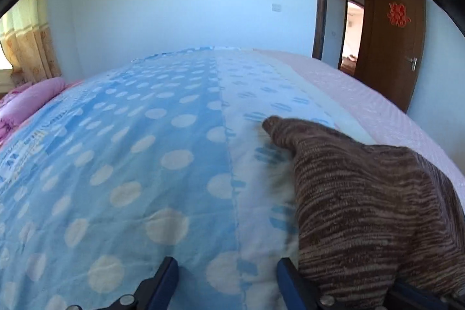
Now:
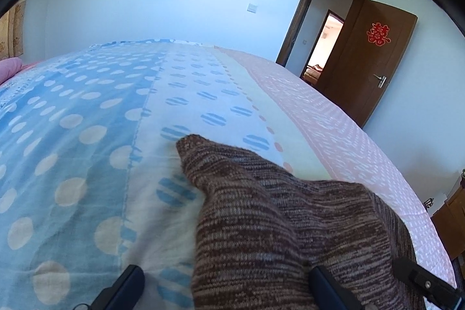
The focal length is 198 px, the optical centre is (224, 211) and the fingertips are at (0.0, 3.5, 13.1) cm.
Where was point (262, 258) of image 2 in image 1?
[342, 174]
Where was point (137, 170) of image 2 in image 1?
[234, 142]
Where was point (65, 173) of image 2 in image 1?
[166, 148]
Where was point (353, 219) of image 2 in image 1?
[403, 168]
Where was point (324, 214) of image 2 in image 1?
[382, 164]
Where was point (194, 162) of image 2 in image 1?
[281, 130]
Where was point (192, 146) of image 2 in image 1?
[275, 122]
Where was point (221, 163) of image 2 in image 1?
[300, 126]
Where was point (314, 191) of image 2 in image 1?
[371, 150]
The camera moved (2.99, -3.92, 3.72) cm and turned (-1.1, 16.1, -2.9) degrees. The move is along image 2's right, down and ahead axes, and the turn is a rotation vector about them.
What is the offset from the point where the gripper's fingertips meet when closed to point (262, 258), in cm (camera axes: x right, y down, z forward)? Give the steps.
Match in image 1: (342, 174)
Lens distortion: large, but it has little effect on this depth
Corrected for the turn = (342, 174) rotated by (1.1, -16.1, 2.9) degrees = (278, 179)
Parallax in y = 179 - 258 = -79 px
Pixels from centre = 179 - 211 = -32 px
Depth = (focal length · move down - pixels from centre · move ahead) / parallax = (198 · (-3.92) - (-32) · 3.72) / (-79) = (-776.16 - (-119.04)) / (-79) = -657.12 / (-79) = 8.3 cm
Right of the camera ≈ 1.7 cm
Down from the camera ≈ 2.1 cm
Offset = (right, down, depth) - fingertips = (1.7, 2.1, 8.3) - (0.0, 3.5, 13.1) = (1.7, -1.4, -4.8) cm
Would the fingertips close on that exact spot? no
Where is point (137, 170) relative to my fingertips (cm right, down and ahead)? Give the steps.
Match in image 1: (234, 142)
Lens distortion: too large to triangulate
Depth ≈ 14.5 cm
Right of the camera ≈ -7.0 cm
Down from the camera ≈ -3.3 cm
Offset = (right, down, depth) - fingertips = (-7.0, -3.3, 14.5) - (0.0, 3.5, 13.1) = (-7.0, -6.8, 1.4) cm
Would the fingertips close on that exact spot? no
